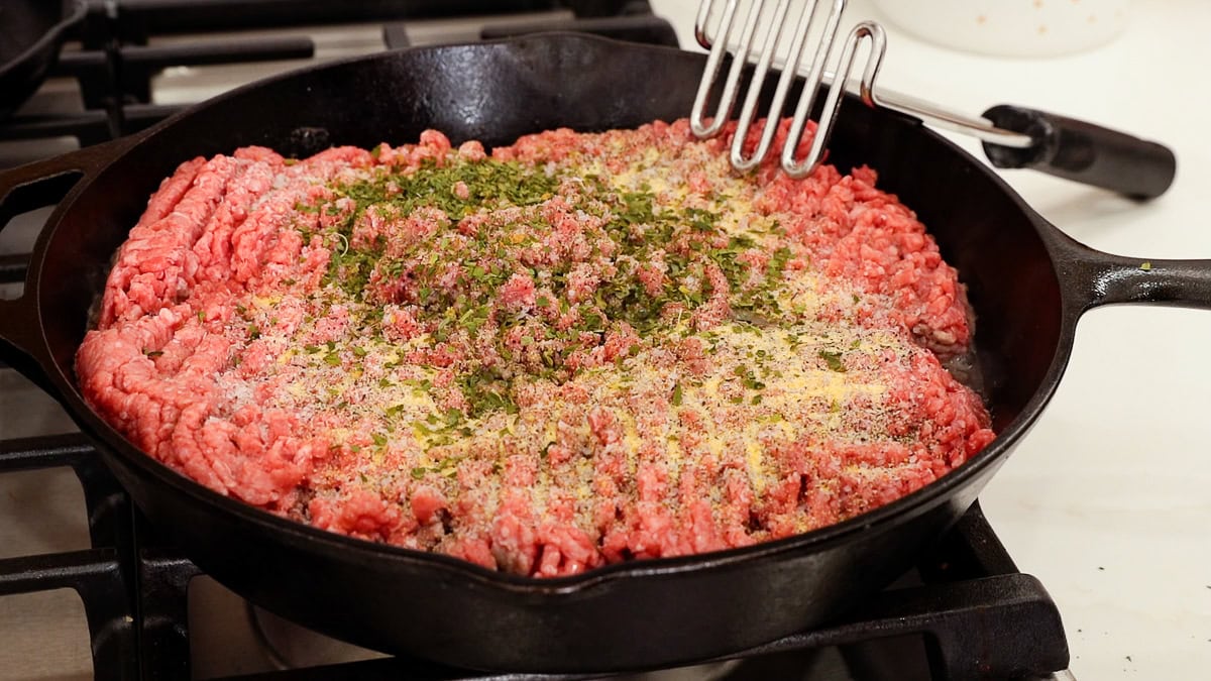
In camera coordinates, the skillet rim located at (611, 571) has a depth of 17 inches.
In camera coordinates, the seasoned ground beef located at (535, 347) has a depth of 22 inches.
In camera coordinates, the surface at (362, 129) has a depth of 28 inches.
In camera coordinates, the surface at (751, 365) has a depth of 22 inches.
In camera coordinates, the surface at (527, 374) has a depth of 22 inches.
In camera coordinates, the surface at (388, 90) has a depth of 28 inches.
